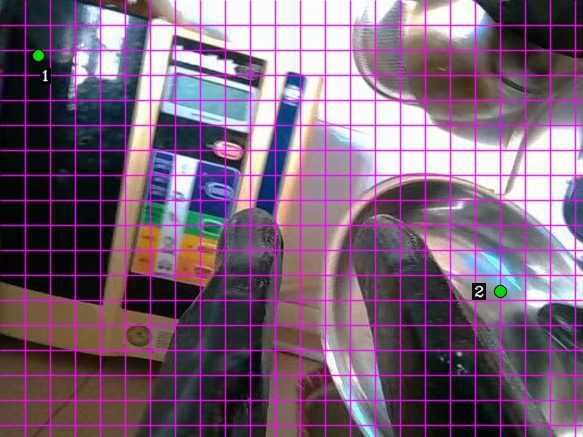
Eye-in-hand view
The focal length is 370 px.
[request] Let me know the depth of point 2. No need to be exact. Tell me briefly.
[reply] Its depth is about 20 cm.
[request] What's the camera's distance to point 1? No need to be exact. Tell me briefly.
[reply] The depth is 27 cm.
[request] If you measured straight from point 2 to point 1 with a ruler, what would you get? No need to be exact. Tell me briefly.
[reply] Straight line: 35 cm.
